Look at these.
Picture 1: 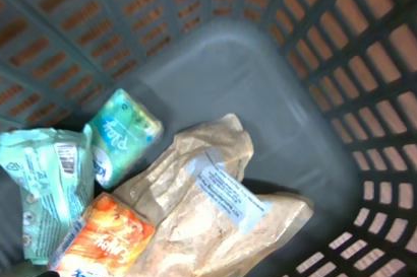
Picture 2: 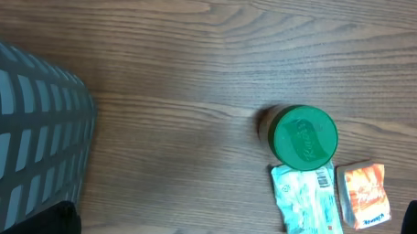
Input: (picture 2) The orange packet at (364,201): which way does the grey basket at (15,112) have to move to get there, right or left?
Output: right
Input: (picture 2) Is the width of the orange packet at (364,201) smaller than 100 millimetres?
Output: yep
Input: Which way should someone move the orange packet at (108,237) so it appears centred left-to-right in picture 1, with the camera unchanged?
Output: right
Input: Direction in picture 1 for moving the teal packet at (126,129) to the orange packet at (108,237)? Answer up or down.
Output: down
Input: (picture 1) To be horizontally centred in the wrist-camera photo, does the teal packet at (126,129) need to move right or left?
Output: right
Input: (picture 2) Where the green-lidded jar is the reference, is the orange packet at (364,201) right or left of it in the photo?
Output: right
